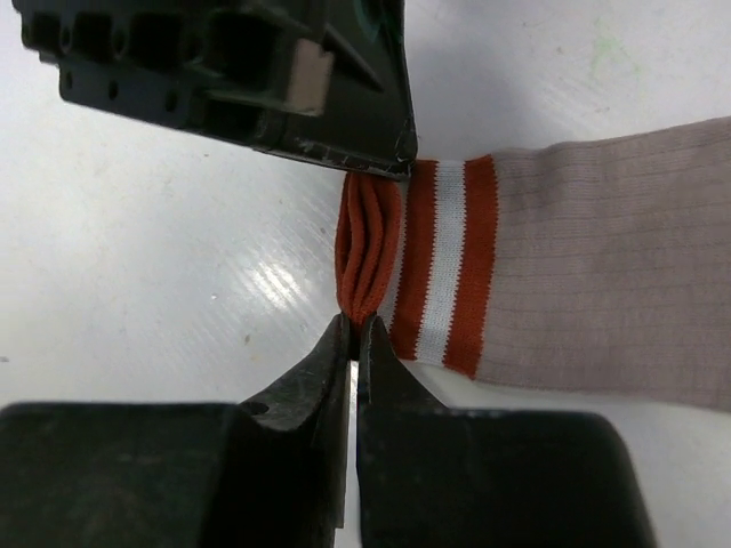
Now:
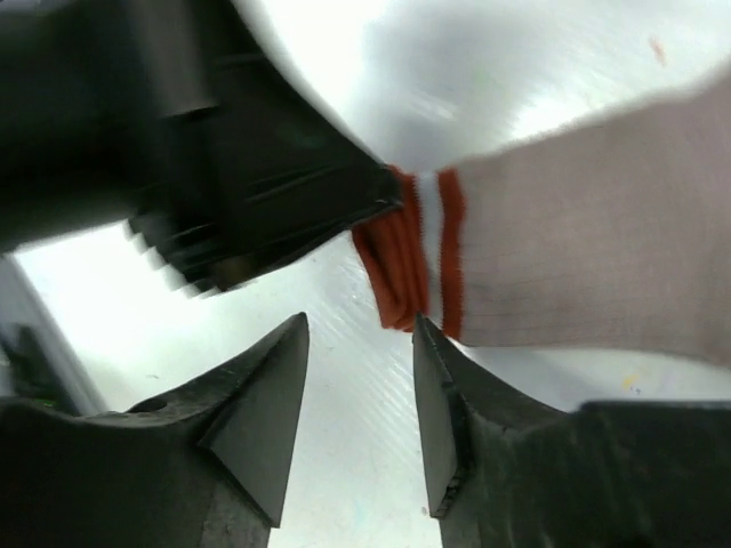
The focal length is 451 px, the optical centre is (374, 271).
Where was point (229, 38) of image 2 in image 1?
moved
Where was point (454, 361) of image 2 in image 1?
on the gripper
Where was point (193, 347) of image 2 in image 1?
[93, 325]
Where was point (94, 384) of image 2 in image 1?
out of view
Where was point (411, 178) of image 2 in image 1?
moved
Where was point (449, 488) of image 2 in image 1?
on the gripper
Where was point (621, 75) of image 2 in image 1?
out of view
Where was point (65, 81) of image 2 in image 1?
out of view
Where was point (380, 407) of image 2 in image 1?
hidden
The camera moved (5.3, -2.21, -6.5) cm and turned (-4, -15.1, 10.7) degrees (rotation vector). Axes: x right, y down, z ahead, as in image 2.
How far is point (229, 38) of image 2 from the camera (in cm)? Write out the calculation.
Match in image 1: it moved, so can't triangulate
Estimated depth ≈ 11.5 cm
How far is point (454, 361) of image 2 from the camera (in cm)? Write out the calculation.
Match in image 1: it moves with the camera, so can't triangulate
Estimated depth ≈ 10.1 cm
